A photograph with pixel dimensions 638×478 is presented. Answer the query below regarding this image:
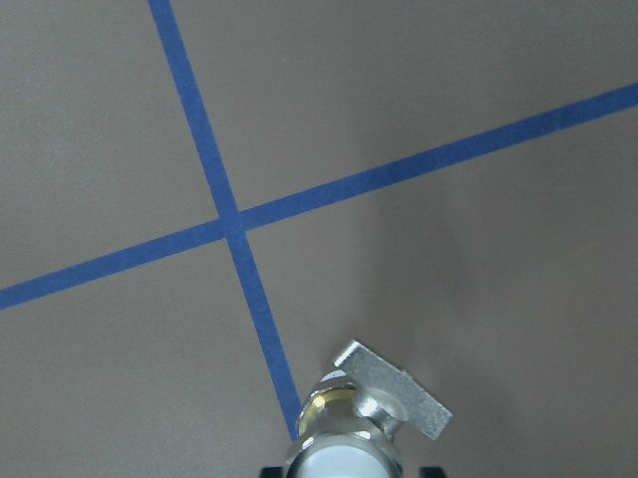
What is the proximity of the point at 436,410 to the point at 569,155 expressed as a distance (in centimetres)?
13.4

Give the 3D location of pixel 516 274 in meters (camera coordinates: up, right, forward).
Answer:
(-0.016, 0.095, 0.221)

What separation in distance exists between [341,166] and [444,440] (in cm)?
14.5

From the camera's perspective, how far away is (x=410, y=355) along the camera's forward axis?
227 millimetres

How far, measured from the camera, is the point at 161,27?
0.22 metres

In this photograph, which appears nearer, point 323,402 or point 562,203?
point 323,402

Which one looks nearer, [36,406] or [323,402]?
[323,402]

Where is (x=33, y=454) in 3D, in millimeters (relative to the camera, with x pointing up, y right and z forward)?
(-114, -152, 244)

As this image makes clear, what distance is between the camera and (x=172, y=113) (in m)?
0.23

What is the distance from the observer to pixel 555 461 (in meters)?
0.23

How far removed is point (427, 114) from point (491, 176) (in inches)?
1.68

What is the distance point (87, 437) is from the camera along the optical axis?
0.24 metres

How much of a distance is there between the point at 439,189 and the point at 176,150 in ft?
0.42

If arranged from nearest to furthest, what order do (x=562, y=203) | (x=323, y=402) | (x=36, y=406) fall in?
(x=323, y=402) < (x=562, y=203) < (x=36, y=406)

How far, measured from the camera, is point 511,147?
0.22 metres

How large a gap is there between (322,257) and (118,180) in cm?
10.9

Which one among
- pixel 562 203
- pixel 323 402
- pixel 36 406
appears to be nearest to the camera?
pixel 323 402

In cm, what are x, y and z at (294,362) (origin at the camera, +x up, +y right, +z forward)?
(-6.1, -1.2, 23.1)

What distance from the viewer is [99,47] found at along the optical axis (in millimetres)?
227

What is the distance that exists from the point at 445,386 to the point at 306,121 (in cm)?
14.6

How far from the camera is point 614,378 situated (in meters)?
0.22

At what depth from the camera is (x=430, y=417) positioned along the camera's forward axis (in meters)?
0.17

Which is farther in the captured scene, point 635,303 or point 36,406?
point 36,406
